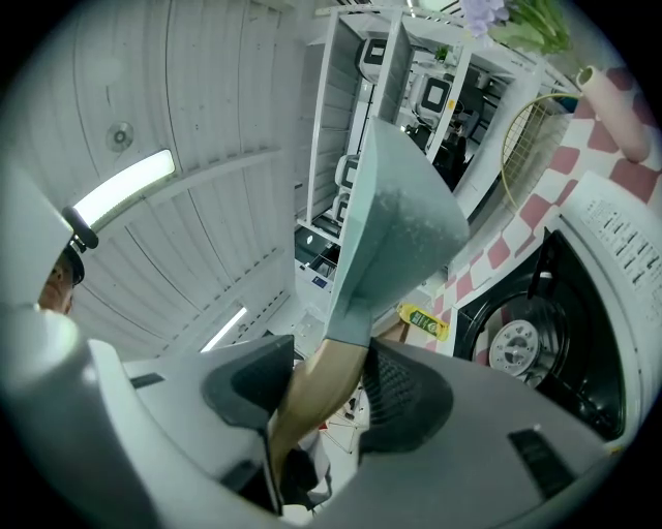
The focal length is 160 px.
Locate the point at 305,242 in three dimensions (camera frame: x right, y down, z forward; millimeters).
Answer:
(-973, -806, 6281)

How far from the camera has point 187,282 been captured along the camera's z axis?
1.692 metres

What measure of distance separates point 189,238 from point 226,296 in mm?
1309

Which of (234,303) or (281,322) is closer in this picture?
(234,303)

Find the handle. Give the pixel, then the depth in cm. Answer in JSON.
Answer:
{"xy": [308, 402], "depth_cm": 6.4}

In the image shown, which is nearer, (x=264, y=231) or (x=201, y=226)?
(x=201, y=226)

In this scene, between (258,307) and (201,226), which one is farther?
(258,307)

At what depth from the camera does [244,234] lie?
2.299 meters

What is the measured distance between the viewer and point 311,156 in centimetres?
116.7

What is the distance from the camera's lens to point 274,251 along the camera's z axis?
10.733ft

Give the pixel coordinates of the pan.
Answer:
(392, 239)

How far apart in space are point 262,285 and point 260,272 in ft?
2.455

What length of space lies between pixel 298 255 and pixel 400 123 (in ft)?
17.851

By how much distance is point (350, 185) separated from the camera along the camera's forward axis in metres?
1.300

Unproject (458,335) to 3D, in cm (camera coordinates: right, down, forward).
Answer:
(22.7, 12.9, 21.4)

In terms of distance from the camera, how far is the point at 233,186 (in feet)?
5.583

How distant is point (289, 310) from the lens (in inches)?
173.00

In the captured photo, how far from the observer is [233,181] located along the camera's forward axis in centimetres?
165.8

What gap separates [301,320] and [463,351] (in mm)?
4172
